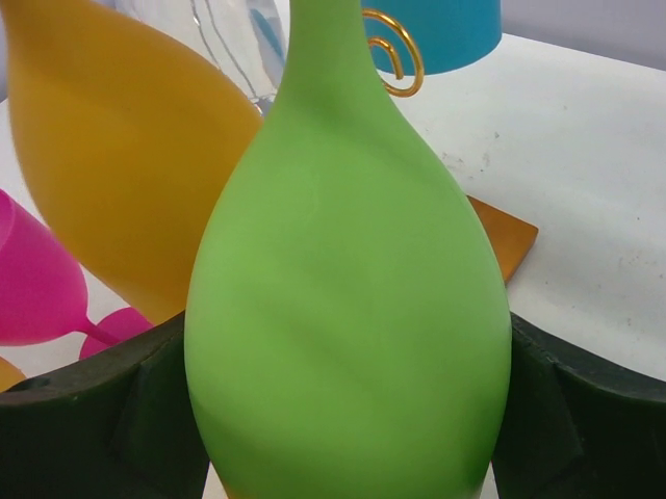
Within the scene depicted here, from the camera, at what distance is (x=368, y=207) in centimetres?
7.4

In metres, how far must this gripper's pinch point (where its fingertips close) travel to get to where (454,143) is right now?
0.339

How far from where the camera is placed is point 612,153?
39.9 cm

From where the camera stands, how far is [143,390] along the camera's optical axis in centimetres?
8.8

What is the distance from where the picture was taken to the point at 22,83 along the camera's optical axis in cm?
12.2

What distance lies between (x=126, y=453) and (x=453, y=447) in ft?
0.189

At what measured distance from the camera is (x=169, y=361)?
0.099m

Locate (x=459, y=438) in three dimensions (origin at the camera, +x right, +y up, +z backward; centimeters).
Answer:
(2.2, -3.3, -7.8)

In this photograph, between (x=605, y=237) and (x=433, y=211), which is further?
(x=605, y=237)

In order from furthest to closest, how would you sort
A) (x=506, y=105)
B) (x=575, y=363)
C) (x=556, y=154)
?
(x=506, y=105) > (x=556, y=154) > (x=575, y=363)

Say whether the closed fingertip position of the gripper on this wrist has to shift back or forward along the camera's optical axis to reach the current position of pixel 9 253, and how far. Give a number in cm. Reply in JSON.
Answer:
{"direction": "forward", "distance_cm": 10.4}

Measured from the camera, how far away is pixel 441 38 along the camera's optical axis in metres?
0.236

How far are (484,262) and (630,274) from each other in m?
0.329

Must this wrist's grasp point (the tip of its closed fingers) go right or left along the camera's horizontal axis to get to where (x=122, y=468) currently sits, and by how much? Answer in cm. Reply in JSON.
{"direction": "left", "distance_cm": 4.3}

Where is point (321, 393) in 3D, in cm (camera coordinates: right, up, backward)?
(-0.2, -2.3, -7.3)

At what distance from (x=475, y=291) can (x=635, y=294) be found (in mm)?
325

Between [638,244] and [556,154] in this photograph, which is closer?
[638,244]

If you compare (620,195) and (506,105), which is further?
(506,105)

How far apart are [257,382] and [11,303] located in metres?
0.250

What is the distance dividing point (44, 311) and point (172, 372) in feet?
0.756

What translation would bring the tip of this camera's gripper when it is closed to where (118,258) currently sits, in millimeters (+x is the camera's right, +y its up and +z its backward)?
(-75, 15, 0)

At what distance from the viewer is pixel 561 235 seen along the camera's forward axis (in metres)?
0.367

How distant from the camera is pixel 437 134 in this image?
454 mm

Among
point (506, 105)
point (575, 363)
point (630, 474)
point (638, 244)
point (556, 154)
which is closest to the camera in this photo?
point (630, 474)

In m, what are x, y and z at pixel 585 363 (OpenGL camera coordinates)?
(0.050, -0.023, -0.087)

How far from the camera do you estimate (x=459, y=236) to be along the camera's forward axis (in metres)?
0.078

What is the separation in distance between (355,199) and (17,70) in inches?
4.11
